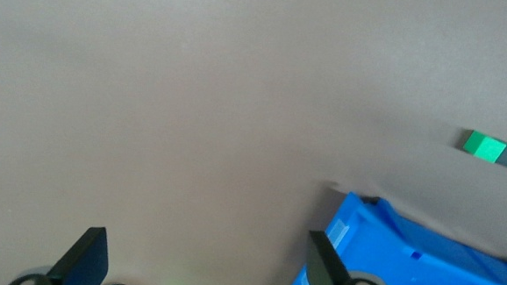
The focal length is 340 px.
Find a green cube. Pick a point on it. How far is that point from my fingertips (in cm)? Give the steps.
Where the fingertips would meet: at (207, 251), depth ≈ 16.4 cm
Green cube: at (482, 146), depth ≈ 51.4 cm
Ahead = object depth - fingertip depth = 51.4 - 16.4 = 35.0 cm
Right of the fingertips ≈ 39.8 cm
Down from the fingertips ≈ -2.7 cm
Straight-line distance = √(ahead² + right² + down²) = √(35.0² + 39.8² + (-2.7)²) = 53.1 cm
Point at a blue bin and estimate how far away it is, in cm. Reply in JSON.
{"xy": [377, 242], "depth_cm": 59.4}
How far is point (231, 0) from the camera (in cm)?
51.8
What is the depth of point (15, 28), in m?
0.567
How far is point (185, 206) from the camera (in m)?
0.617
